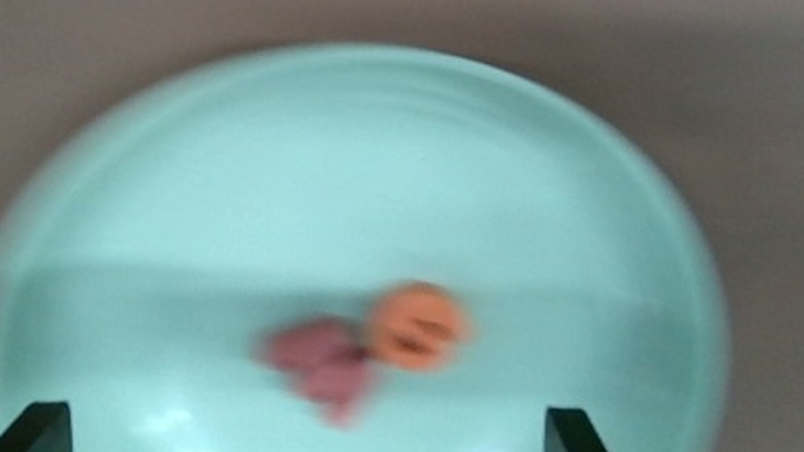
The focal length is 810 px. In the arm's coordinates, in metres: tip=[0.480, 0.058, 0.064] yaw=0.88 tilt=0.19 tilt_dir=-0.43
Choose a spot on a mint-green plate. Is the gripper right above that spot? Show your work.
Mint-green plate: pixel (272, 187)
Going straight down, the gripper lands at: (315, 275)
Error right in the image ≈ -0.011 m
Error up in the image ≈ 0.027 m
Image right, in the arm's axes = (cos(yaw), sin(yaw)) = (cos(0.88), sin(0.88)) = (0.637, 0.771)
Image up, in the arm's axes = (-sin(yaw), cos(yaw)) = (-0.771, 0.637)
Move = error right × image right + error up × image up = -0.011 × (0.637, 0.771) + 0.027 × (-0.771, 0.637) = (-0.028, 0.009) m
Goal = tip + move = (0.480, 0.058) + (-0.028, 0.009) = (0.452, 0.067) m
Length of the move = √((-0.028)² + 0.009²) = 0.029 m
Lined up (within 0.02 m)? 0.029 ≥ 0.02, so no
